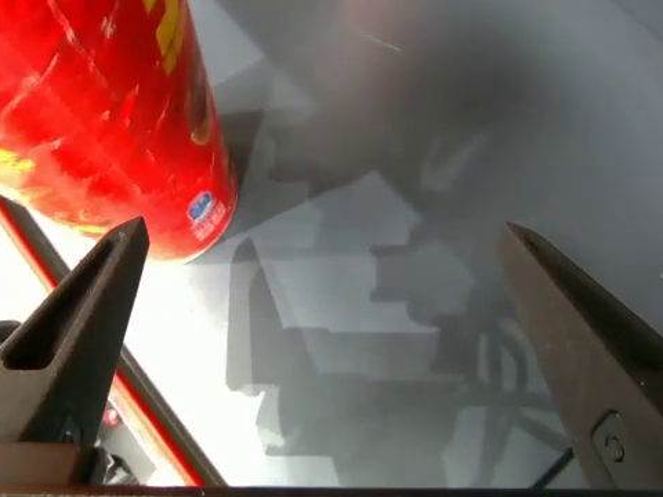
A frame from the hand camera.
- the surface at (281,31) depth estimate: 0.229 metres
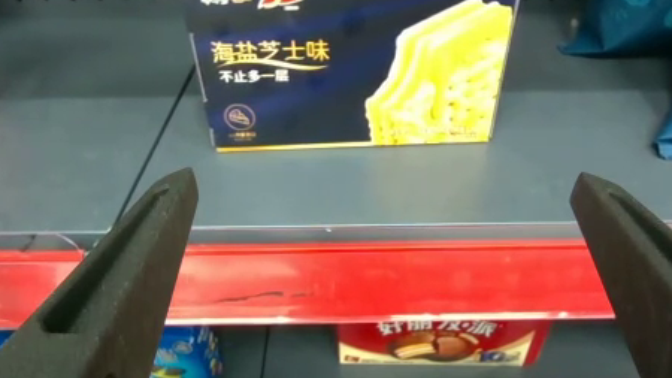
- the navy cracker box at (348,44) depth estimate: 0.285 metres
